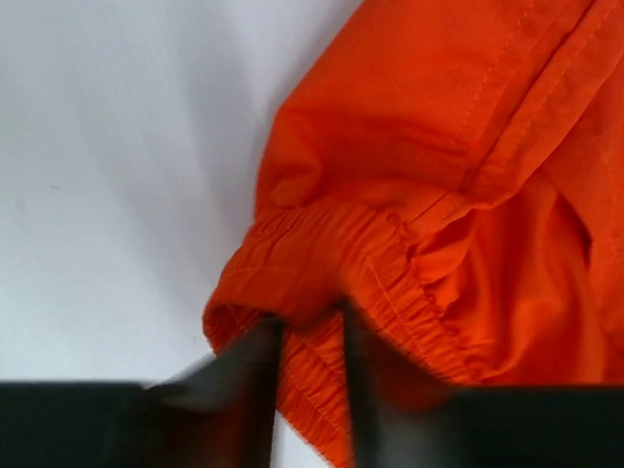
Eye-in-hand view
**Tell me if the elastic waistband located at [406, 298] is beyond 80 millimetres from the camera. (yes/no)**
Yes

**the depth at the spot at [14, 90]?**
175 millimetres

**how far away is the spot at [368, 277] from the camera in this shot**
140 millimetres

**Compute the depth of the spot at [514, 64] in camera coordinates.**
144 millimetres

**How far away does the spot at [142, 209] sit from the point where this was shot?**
187 millimetres

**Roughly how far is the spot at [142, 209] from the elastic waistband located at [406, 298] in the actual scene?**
113 millimetres

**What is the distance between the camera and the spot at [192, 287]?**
198 millimetres

